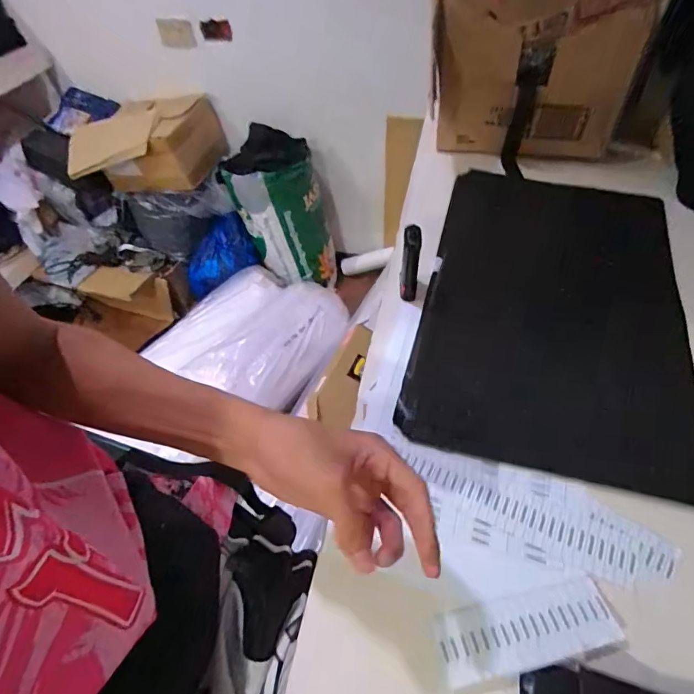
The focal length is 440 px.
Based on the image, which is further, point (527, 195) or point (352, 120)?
point (352, 120)

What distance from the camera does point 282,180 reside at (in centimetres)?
137.9

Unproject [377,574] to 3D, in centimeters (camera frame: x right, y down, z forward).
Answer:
(2.6, 19.3, 37.2)

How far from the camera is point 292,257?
159.0 centimetres

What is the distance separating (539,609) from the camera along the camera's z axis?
0.335 m

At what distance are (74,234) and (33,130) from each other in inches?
13.89

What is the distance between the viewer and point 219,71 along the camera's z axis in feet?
4.677

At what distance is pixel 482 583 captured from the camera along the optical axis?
13.87 inches

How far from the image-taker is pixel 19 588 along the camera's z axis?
222 millimetres

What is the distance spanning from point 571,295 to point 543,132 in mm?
300

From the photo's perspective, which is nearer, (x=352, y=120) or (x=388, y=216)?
(x=352, y=120)

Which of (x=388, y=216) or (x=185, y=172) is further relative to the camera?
(x=388, y=216)

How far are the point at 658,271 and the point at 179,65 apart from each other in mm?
1584

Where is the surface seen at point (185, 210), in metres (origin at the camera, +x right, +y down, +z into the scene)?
(-0.550, -0.465, 1.490)

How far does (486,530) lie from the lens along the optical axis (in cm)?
37.6

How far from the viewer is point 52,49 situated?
1.458m

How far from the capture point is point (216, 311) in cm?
155.8

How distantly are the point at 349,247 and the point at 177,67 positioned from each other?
84.3cm

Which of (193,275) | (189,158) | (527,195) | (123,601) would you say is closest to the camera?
(123,601)

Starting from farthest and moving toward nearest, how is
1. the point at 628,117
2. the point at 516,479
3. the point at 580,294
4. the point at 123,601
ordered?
the point at 628,117, the point at 580,294, the point at 516,479, the point at 123,601

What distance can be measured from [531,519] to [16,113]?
1.986 meters

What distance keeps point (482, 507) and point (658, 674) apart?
15.5 centimetres

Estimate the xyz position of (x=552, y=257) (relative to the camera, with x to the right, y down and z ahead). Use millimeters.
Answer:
(259, -113, 550)
